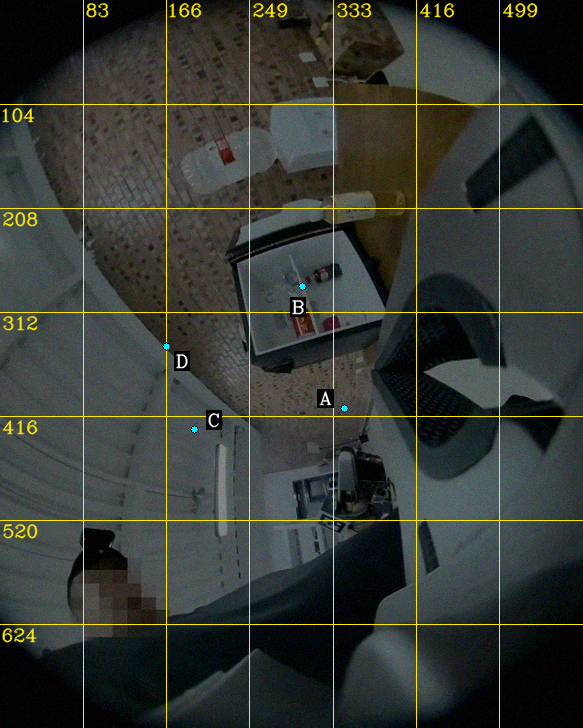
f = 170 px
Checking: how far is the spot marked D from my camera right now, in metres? 1.70
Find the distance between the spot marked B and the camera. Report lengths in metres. 0.60
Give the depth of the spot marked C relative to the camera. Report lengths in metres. 2.42
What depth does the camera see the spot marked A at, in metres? 3.34
